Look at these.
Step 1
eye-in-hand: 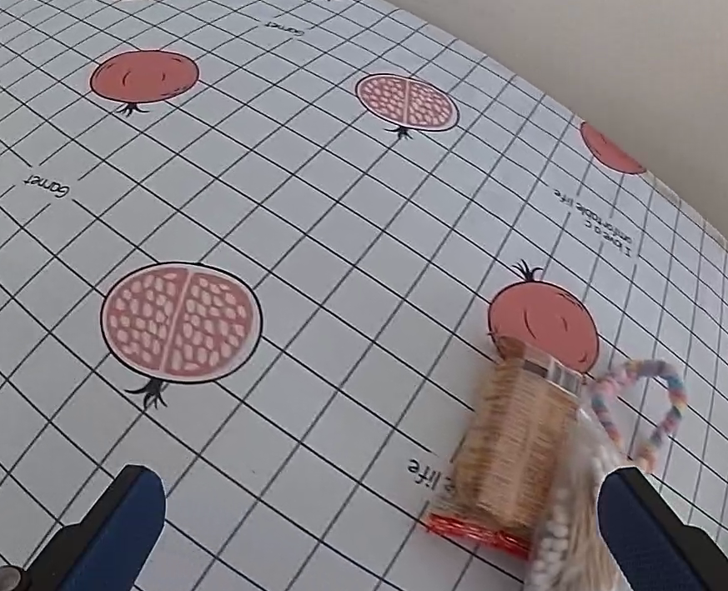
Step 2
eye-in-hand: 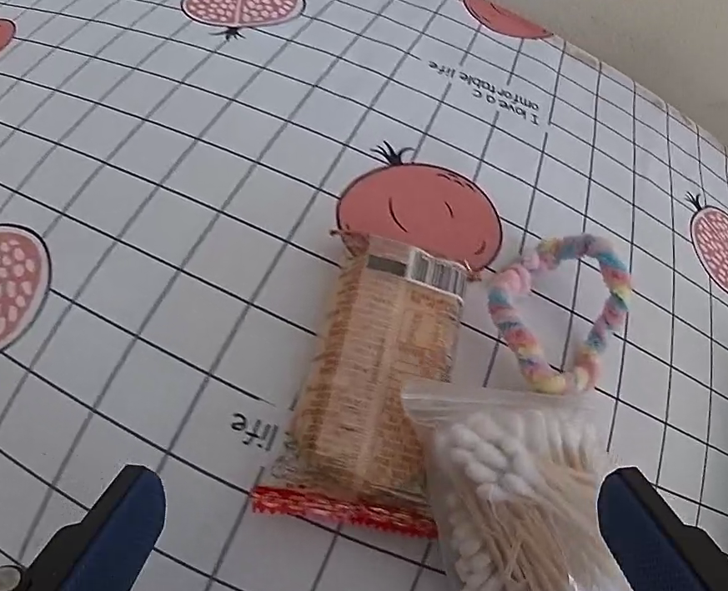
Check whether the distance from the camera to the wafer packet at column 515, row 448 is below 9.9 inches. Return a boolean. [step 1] True
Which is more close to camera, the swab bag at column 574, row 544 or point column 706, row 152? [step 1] The swab bag at column 574, row 544
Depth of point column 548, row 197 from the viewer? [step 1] ~12.8 inches
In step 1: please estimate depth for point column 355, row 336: ~9.3 inches
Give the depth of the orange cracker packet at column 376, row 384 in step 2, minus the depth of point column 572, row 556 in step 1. -0.9 inches
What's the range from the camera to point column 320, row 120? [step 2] ~8.9 inches
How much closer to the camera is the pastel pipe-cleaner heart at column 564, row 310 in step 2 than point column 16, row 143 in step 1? 1.5 inches
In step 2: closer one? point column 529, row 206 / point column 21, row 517 Point column 21, row 517
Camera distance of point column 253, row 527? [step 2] ~5.6 inches
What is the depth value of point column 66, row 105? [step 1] ~10.5 inches
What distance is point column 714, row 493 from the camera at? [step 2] ~7.1 inches
